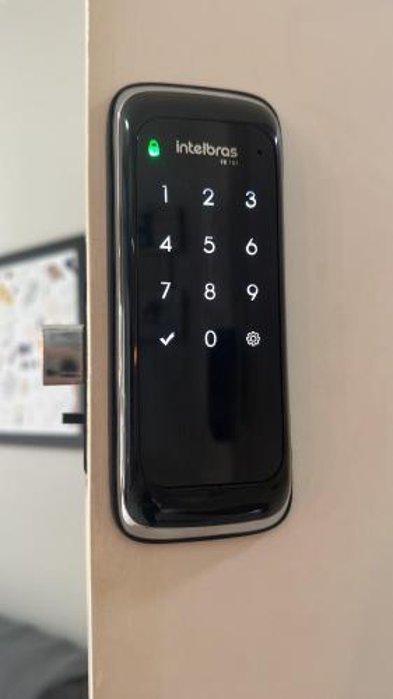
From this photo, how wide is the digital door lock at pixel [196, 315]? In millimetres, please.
~61 millimetres

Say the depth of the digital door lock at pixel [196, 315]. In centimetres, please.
~32.2 centimetres

